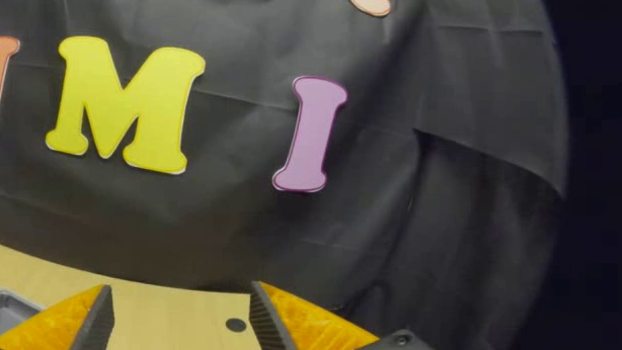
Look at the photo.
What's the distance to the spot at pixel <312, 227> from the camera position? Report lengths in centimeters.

91.2 centimeters

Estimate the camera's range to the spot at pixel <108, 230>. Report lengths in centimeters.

71.1 centimeters

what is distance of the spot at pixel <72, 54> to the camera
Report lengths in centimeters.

57.0 centimeters

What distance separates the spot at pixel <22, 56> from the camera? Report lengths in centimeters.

52.7 centimeters

